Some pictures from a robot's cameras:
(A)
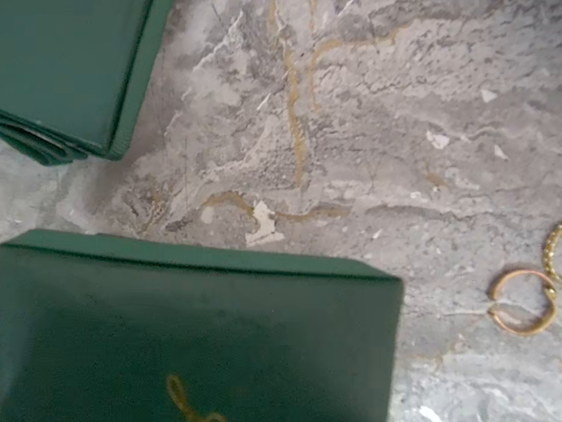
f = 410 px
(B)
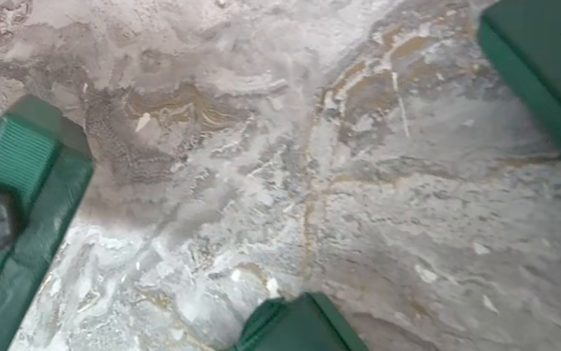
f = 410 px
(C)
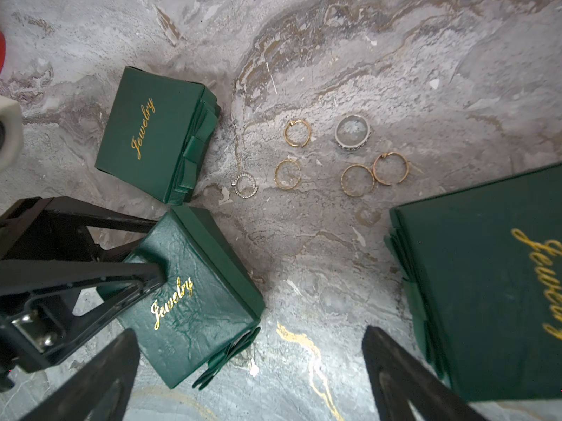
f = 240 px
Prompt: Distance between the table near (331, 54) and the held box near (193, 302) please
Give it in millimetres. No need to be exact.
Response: I get 186 millimetres.

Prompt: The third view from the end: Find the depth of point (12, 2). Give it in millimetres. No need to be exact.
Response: 91 millimetres, roughly.

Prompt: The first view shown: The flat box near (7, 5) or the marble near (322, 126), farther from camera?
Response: The marble.

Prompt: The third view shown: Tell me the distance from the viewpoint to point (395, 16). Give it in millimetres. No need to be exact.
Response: The camera is 166 millimetres from point (395, 16).

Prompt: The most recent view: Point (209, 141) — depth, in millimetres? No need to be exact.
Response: It's 197 millimetres away.

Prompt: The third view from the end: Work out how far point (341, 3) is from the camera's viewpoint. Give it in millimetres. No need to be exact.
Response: Approximately 141 millimetres.

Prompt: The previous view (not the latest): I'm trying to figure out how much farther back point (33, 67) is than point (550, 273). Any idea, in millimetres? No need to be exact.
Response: The gap is 120 millimetres.

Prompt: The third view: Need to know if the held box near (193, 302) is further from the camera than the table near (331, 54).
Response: No.

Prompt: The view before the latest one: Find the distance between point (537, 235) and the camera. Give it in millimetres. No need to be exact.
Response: 170 millimetres from the camera.

